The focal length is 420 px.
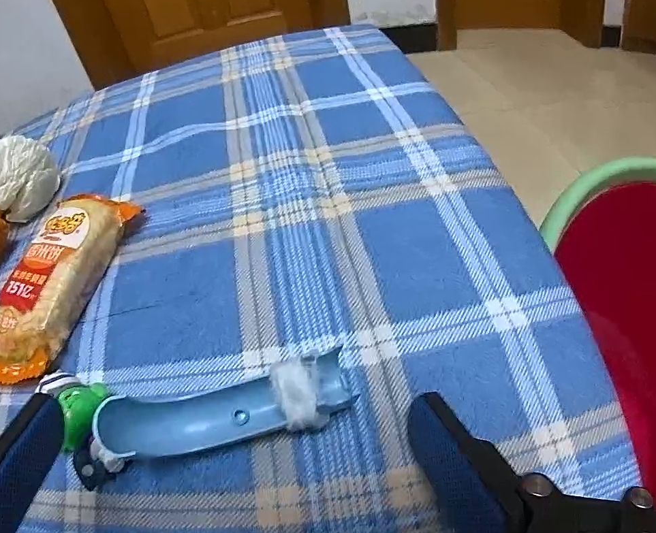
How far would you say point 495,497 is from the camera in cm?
6.9

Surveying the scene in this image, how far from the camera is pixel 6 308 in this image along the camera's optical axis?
0.439ft

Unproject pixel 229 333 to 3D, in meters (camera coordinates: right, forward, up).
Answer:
(-0.034, 0.143, -0.024)

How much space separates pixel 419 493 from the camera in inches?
4.12

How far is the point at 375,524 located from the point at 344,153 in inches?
6.21

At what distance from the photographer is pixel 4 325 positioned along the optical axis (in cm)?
13.0

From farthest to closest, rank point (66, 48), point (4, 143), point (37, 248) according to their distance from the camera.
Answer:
point (66, 48) > point (4, 143) > point (37, 248)

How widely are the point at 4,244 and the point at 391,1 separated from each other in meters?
1.55

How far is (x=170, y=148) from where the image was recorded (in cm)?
22.0

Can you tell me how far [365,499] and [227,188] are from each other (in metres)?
0.15

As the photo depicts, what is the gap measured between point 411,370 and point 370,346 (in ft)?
0.05

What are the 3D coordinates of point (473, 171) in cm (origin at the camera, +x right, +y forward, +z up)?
(6.8, 18.2, 4.3)

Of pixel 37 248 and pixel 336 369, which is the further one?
pixel 37 248

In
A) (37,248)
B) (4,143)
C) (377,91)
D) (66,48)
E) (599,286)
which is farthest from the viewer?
(66,48)

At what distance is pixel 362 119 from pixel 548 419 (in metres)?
0.17

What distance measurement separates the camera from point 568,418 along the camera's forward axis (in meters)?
0.11

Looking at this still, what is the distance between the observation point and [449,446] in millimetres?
89

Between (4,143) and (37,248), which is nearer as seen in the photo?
(37,248)

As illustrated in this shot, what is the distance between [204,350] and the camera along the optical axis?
0.14 metres

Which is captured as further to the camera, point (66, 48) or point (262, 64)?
point (66, 48)

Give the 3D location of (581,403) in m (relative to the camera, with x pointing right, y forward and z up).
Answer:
(0.085, 0.114, -0.042)

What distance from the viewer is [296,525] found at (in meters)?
0.10

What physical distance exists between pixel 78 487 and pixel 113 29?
5.696 feet
